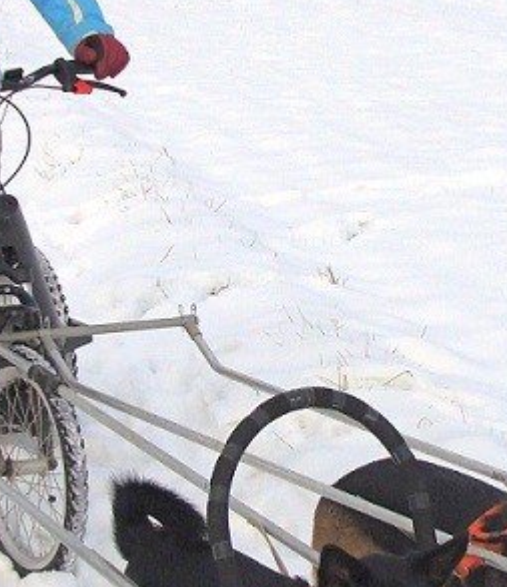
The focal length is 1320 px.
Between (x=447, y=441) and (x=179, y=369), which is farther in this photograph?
(x=179, y=369)

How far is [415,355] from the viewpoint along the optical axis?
5.58 meters

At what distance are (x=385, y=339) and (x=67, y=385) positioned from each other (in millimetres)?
2250

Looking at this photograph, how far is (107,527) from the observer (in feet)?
14.3

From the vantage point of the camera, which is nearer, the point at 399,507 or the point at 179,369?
the point at 399,507

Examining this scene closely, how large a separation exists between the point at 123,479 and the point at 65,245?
447 centimetres

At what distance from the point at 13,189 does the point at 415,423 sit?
14.9ft

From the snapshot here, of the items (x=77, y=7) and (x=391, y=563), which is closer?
(x=391, y=563)

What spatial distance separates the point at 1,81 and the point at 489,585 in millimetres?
2038

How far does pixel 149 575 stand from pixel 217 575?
18 cm

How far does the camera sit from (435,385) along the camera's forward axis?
5167 mm

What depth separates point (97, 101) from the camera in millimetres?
11359

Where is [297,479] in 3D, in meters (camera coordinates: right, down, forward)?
(0.11, 0.45, 3.19)

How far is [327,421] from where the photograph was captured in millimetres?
4867

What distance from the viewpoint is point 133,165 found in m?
8.78

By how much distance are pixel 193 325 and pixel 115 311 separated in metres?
2.25

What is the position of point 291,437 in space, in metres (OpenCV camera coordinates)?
(0.14, 0.53, 4.85)

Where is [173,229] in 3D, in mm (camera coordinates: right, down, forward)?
(-440, -351, 7250)

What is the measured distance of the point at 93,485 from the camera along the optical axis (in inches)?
183

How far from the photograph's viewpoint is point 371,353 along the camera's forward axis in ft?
18.0

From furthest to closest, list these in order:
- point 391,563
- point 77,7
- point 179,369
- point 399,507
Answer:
point 179,369 → point 77,7 → point 399,507 → point 391,563

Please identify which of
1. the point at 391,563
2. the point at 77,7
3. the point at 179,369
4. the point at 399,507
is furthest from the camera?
the point at 179,369

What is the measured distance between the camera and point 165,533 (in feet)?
10.0
